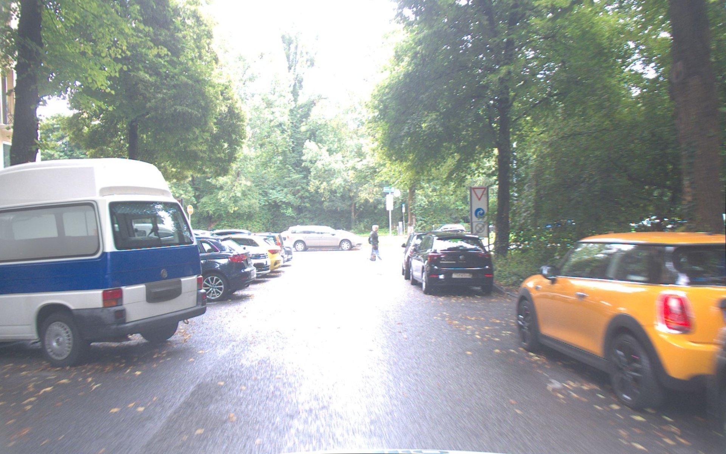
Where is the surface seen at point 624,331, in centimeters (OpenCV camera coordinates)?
(229, 92, 548)

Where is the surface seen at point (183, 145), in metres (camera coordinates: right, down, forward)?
(-6.12, -2.47, 20.23)

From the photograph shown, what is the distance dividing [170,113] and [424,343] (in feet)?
46.2

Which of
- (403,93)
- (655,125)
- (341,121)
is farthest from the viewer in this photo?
(341,121)

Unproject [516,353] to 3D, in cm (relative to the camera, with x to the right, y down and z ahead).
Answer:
(177, 149, 733)

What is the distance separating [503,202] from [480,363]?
1450cm

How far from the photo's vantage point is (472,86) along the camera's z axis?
20.0m

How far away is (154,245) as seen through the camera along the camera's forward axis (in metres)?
7.99

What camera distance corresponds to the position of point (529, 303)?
7.68 meters

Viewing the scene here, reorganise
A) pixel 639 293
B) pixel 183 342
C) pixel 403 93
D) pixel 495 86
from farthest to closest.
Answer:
pixel 403 93 > pixel 495 86 > pixel 183 342 > pixel 639 293

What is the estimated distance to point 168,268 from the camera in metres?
7.49

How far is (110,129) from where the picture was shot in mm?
23432

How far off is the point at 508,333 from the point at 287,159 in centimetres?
7075

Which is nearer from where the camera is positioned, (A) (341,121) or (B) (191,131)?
(B) (191,131)

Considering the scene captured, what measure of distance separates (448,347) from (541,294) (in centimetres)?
136

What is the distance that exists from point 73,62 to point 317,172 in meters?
61.6

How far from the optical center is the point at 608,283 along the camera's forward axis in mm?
5854

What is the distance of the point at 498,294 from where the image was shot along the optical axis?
1440 cm

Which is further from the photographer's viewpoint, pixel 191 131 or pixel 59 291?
pixel 191 131

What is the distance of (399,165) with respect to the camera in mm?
23981

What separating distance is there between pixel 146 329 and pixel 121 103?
46.9ft

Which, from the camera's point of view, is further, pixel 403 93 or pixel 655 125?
pixel 403 93

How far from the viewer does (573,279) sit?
6589mm
